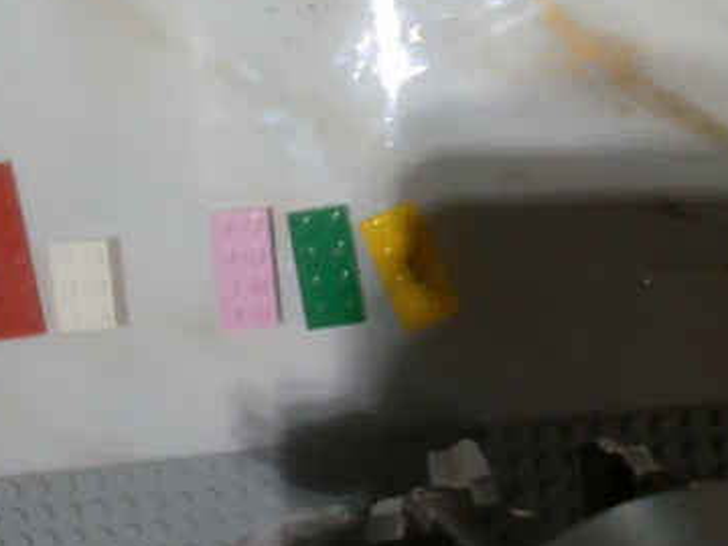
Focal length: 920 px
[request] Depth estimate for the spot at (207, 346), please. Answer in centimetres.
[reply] I'd estimate 25.6 cm.
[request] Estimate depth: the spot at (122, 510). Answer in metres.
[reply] Maybe 0.263 m.
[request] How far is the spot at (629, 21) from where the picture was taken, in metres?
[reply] Close to 0.235 m.
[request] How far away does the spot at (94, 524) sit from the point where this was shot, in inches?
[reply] Estimated at 10.5 in.
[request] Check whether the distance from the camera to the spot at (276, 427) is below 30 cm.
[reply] yes
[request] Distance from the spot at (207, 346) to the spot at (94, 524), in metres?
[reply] Close to 0.063 m.
